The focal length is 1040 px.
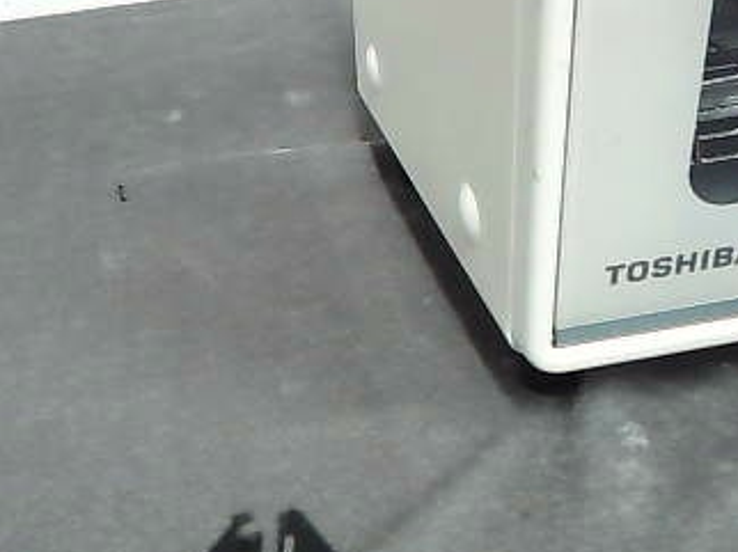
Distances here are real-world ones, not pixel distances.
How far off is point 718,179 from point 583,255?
1.49 inches

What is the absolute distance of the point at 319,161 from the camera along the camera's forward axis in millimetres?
470

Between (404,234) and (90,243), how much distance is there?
0.419 ft

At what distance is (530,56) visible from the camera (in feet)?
0.81

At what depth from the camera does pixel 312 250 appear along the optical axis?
0.41 meters

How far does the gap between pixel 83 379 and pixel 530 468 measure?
14.9 centimetres

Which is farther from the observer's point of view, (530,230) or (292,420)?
(292,420)

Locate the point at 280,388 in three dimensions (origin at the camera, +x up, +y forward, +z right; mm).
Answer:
(-36, 334, -28)

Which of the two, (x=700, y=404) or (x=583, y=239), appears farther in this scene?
(x=700, y=404)

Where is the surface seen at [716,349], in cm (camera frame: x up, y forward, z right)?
(-2.3, 34.1, 10.9)

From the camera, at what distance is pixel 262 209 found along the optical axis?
0.43 metres

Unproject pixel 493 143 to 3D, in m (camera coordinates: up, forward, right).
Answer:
(0.035, 0.281, 0.033)

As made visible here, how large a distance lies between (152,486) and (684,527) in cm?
14.5

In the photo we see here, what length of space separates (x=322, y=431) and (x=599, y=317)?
0.290 ft

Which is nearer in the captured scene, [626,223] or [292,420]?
[626,223]

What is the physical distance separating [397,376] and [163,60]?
325mm

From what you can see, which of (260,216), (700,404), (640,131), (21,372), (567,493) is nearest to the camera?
(640,131)

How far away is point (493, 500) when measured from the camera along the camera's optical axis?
0.945ft

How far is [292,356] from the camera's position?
34.8 cm

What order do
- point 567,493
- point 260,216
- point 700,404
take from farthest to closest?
point 260,216 > point 700,404 > point 567,493

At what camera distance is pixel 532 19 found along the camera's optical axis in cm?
24.2

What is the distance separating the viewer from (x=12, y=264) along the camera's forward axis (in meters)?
0.41

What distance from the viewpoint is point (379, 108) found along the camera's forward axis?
1.390 feet
